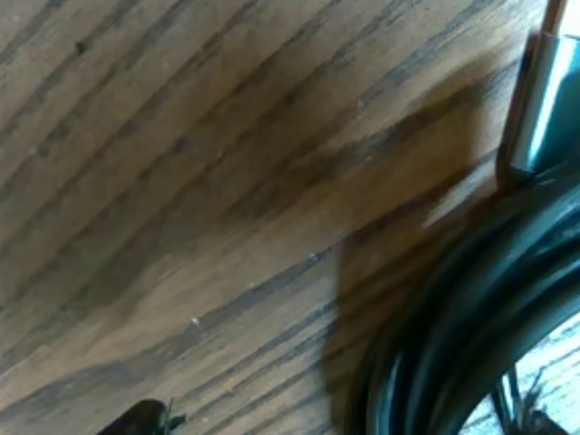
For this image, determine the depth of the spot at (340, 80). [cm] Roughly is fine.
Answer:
Its depth is about 10 centimeters.
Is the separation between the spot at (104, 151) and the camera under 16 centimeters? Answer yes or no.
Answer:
yes
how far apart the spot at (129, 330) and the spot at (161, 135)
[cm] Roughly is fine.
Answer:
4 centimeters
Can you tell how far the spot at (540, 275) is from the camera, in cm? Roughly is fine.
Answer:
About 9 centimeters from the camera.
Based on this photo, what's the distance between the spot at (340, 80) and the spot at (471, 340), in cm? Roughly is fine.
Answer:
4 centimeters or so.
